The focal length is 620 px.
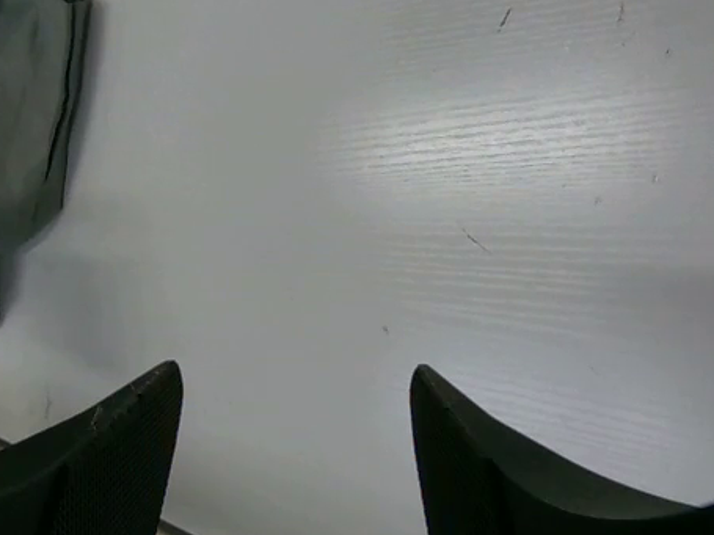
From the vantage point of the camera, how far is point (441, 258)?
12.13 inches

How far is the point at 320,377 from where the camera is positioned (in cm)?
36.9

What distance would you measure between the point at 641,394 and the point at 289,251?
200 mm

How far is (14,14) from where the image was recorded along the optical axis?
0.47m

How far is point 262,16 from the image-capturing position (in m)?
0.35

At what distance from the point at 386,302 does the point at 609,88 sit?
5.75 inches

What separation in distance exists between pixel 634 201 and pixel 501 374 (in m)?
0.10

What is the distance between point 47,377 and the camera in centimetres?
58.2

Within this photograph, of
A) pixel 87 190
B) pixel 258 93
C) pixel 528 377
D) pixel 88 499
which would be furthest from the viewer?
pixel 87 190

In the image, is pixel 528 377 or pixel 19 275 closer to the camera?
pixel 528 377

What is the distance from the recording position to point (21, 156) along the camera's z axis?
0.48 meters

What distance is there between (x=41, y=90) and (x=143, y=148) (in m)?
0.11

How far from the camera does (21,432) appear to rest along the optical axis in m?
0.65

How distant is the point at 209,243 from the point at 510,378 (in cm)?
21.6

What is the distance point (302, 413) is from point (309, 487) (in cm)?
5.1

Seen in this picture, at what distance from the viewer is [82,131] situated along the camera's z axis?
473 millimetres

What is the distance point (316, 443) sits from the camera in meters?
0.38

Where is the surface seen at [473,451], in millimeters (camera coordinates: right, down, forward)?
(17, 27, 91)

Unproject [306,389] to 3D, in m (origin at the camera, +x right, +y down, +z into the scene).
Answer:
(-0.031, 0.076, 0.378)

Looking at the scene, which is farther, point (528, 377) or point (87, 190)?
point (87, 190)

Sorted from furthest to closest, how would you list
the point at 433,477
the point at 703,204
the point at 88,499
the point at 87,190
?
the point at 87,190 > the point at 703,204 > the point at 433,477 > the point at 88,499

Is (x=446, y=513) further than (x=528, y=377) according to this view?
No

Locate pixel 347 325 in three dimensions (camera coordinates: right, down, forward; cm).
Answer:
(-0.6, 3.3, 35.0)
